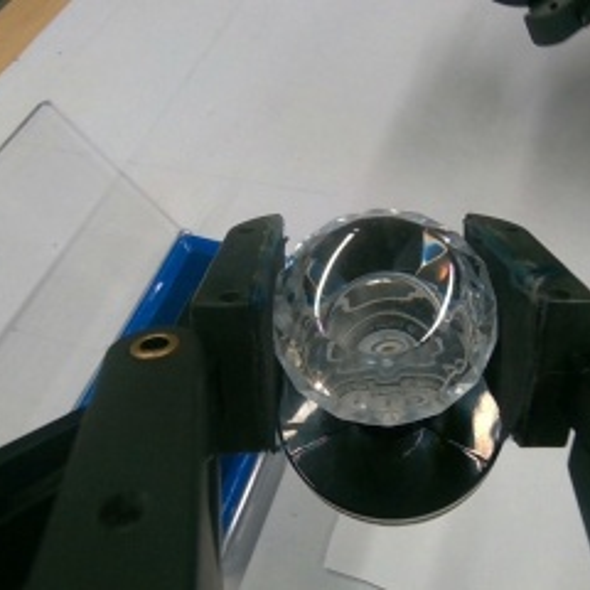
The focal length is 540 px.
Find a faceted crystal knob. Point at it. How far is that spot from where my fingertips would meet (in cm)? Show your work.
Where the fingertips would meet: pixel (370, 272), depth ≈ 10.8 cm
Faceted crystal knob: pixel (384, 298), depth ≈ 9.9 cm
Ahead = object depth − fingertip depth = 9.9 − 10.8 = -0.9 cm
Right of the fingertips ≈ 0.2 cm
Down from the fingertips ≈ 0.5 cm
Distance = √(ahead² + right² + down²) = √((-0.9)² + 0.2² + 0.5²) = 1.0 cm
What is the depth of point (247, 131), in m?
0.33
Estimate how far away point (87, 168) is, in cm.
24.7
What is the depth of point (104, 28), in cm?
40.7
